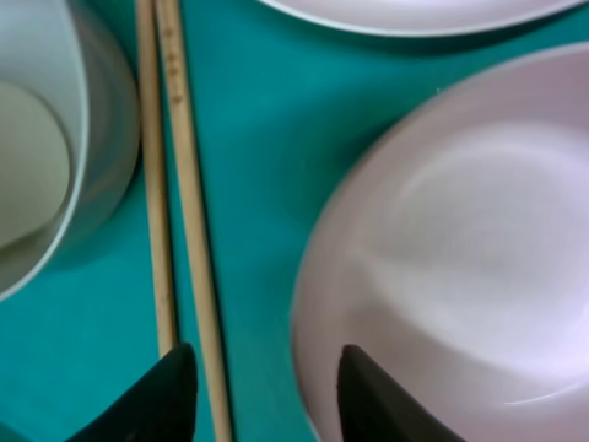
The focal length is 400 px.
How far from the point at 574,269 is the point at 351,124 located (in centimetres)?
8.1

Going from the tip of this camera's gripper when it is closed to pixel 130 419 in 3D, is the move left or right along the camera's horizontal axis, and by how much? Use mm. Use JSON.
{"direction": "left", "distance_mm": 17}

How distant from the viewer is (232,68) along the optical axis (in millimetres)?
135

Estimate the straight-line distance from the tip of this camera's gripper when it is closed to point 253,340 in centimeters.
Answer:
5.8

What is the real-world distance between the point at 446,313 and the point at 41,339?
165 millimetres

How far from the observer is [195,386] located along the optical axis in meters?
0.10

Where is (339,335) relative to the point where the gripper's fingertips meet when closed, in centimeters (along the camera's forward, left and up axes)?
(3.2, -2.1, -0.2)

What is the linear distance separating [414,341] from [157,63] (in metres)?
0.13

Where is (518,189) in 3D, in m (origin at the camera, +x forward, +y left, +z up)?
(0.123, -0.067, 0.009)

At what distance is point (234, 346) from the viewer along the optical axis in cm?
15.2

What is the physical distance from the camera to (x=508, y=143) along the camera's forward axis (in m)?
0.12

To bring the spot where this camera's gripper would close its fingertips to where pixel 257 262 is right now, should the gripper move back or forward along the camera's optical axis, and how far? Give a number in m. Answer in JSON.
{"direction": "forward", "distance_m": 0.051}

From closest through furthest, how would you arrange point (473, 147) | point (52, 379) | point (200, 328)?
point (473, 147) < point (200, 328) < point (52, 379)

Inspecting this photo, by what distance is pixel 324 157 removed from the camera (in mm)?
135

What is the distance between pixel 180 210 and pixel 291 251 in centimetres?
4.4

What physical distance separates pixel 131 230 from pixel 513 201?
0.433 feet

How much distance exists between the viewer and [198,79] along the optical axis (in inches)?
5.39

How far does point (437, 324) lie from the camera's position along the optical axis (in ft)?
0.43

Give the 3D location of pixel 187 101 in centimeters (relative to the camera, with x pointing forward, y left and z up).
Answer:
(13.4, 3.7, 4.1)

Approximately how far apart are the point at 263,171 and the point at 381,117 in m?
0.04

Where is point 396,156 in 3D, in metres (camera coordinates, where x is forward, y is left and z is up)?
(0.120, -0.030, 0.019)

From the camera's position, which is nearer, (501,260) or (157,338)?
(501,260)

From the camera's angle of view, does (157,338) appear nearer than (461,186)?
No

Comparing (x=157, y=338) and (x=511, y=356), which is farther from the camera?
(x=157, y=338)

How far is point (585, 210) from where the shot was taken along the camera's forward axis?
123 millimetres

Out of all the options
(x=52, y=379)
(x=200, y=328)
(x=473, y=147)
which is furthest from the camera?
(x=52, y=379)

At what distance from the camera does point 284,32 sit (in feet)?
0.43
